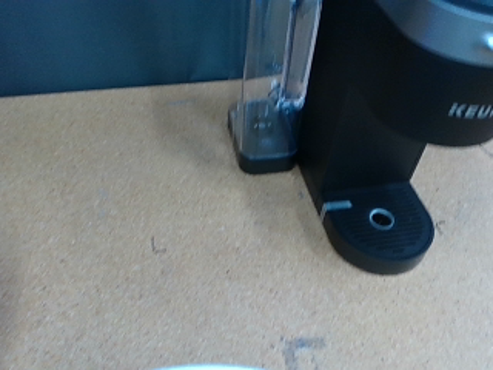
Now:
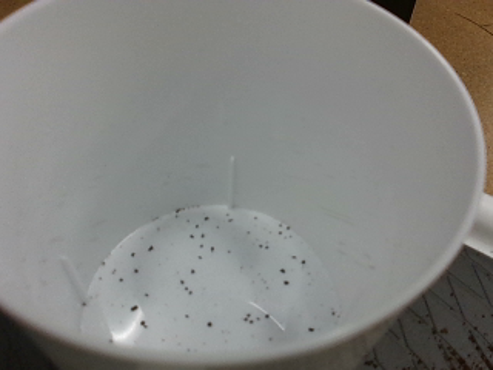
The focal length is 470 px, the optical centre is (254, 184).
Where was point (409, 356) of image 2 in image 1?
out of view
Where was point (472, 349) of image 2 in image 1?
out of view
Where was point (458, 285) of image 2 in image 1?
out of view
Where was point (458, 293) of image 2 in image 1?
out of view
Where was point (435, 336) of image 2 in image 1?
out of view
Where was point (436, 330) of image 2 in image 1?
out of view
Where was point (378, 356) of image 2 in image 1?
out of view
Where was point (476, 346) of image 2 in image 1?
out of view
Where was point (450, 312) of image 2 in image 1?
out of view
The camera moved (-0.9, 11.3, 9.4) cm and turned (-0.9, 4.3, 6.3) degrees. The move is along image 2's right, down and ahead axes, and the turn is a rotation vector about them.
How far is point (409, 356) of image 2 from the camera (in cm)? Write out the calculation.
In image 1: out of view, so can't triangulate
Depth by eye ≈ 12.7 cm
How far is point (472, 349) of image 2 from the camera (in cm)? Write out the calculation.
In image 1: out of view, so can't triangulate
Depth by eye ≈ 13.0 cm
